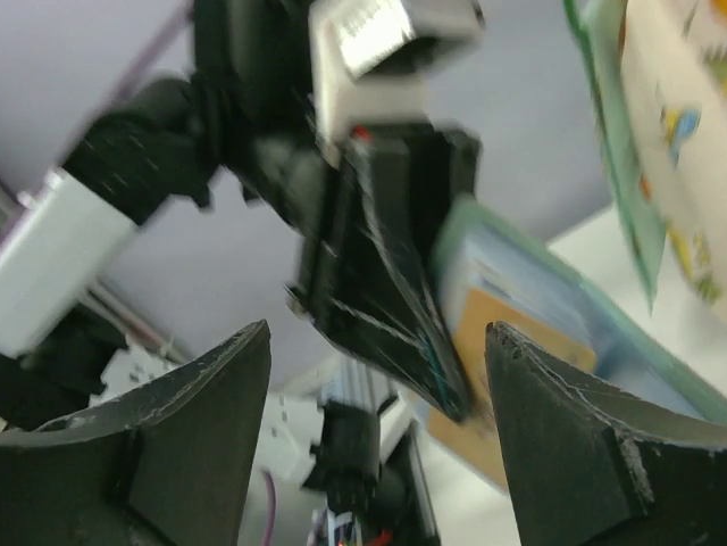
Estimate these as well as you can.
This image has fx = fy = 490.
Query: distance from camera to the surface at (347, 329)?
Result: Around 23.5 cm.
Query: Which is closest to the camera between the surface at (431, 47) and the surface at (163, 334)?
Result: The surface at (431, 47).
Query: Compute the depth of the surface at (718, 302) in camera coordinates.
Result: Close to 34.6 cm.
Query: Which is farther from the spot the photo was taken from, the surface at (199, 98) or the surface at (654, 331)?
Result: The surface at (654, 331) is further away.
